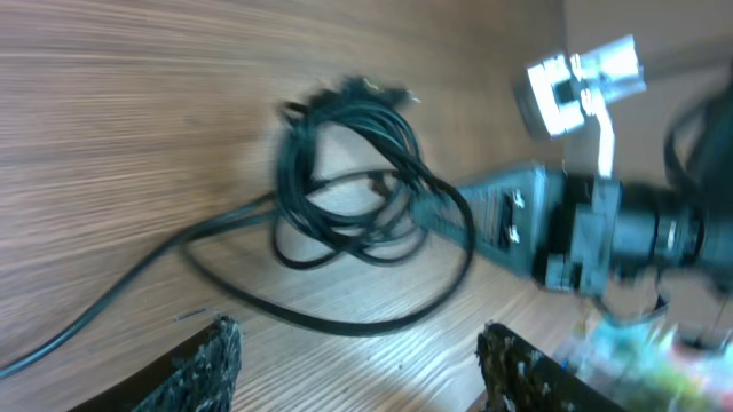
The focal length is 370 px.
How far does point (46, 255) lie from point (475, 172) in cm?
45.1

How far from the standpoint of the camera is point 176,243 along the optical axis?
0.24m

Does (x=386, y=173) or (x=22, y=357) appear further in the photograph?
(x=386, y=173)

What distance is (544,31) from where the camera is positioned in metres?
0.69

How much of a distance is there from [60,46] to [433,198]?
22.6 centimetres

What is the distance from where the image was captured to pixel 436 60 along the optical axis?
0.44 metres

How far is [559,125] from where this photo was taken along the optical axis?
0.22 meters

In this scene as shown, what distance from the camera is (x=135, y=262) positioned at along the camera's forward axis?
0.738 ft

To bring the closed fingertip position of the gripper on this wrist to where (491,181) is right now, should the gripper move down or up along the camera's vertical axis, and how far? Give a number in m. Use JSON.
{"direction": "up", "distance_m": 0.049}

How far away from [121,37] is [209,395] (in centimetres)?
22.8

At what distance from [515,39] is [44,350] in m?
0.68

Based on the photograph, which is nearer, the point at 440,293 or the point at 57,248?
the point at 57,248

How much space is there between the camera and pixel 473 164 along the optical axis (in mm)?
504

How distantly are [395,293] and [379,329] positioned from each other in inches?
1.58

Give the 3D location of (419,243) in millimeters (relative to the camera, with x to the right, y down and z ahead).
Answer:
(59, 41, 420)

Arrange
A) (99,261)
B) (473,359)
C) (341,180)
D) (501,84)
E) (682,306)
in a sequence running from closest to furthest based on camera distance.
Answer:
1. (99,261)
2. (341,180)
3. (473,359)
4. (501,84)
5. (682,306)

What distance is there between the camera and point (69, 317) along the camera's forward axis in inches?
7.96

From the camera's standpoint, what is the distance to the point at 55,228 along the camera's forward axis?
0.20 m

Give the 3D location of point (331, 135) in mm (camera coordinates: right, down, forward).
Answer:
(-32, -64, 332)

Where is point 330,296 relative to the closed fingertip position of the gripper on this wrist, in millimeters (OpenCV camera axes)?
(-32, 46, 235)

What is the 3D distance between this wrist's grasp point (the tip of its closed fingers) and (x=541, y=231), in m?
0.15

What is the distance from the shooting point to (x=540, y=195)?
20.7cm

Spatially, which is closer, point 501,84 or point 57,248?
point 57,248

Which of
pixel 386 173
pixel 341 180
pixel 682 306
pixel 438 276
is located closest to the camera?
pixel 341 180

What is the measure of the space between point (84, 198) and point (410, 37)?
0.34 m

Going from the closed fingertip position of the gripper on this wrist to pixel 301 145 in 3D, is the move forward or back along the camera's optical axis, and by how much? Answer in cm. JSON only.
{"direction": "forward", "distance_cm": 12.7}

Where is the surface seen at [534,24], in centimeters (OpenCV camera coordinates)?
(29.6, -32.3, 65.2)
